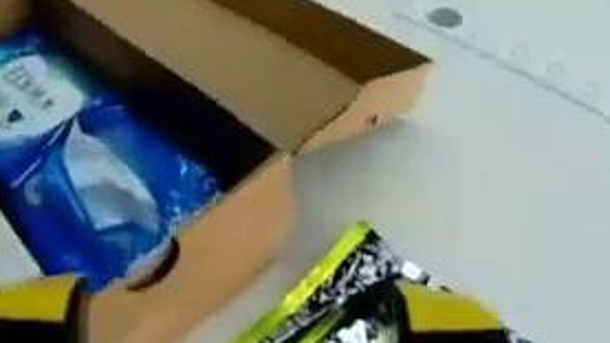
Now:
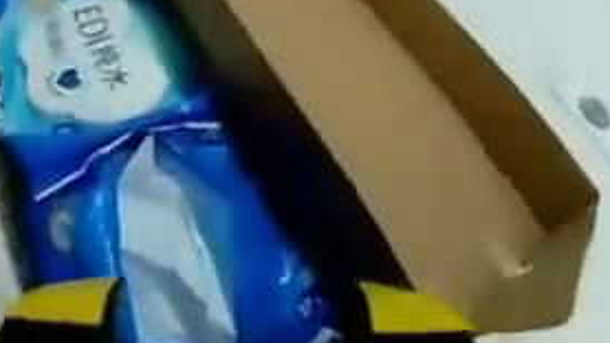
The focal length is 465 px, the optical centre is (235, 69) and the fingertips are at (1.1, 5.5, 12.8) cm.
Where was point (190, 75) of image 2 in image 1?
[98, 86]
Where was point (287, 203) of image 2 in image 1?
[180, 132]
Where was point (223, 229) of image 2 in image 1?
[138, 156]
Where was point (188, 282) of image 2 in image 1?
[117, 185]
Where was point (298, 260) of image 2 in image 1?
[191, 160]
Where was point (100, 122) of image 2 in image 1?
[42, 131]
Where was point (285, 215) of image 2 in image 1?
[180, 140]
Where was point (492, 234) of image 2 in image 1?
[334, 108]
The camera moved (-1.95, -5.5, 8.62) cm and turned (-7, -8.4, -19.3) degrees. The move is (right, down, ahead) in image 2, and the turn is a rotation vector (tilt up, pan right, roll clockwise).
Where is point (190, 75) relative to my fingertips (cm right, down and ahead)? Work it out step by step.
In image 1: (98, 86)
Lens distortion: small
With the camera's turn undone = (98, 86) rotated by (7, 8.4, 19.3) degrees = (179, -4)
Disparity in y = -4 − 75 = -79 px
Pixels from centre = -4 − 69 = -73 px
Depth = (focal length × move down − pixels from centre × move ahead) / disparity = (465 × (-5.5) − (-73) × 8.62) / (-79) = (-2557.5 − (-629.26)) / (-79) = -1928.24 / (-79) = 24.4 cm
Right of the camera = (x − centre x) × depth / focal length = (190 − 235) × 24.4 / 465 = -2.4 cm
Down from the camera = (y − centre y) × depth / focal length = (75 − 69) × 24.4 / 465 = 0.3 cm
Offset = (right, down, depth) − fingertips = (-2.4, 0.3, 24.4) − (1.1, 5.5, 12.8) = (-3.5, -5.2, 11.6) cm
Between the fingers? no
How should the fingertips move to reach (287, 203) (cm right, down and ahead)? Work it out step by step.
In image 1: (180, 132)
Lens distortion: small
With the camera's turn undone = (180, 132) rotated by (7, 8.4, 19.3) degrees = (239, 65)
Disparity in y = 65 − 203 = -138 px
Pixels from centre = 65 − 69 = -4 px
Depth = (focal length × move down − pixels from centre × move ahead) / disparity = (465 × (-5.5) − (-4) × 8.62) / (-138) = (-2557.5 − (-34.48)) / (-138) = -2523.02 / (-138) = 18.3 cm
Right of the camera ≈ 2.1 cm
Down from the camera ≈ 5.5 cm
Offset = (right, down, depth) − fingertips = (2.1, 5.5, 18.3) − (1.1, 5.5, 12.8) = (1.0, 0.0, 5.5) cm
Between the fingers? no
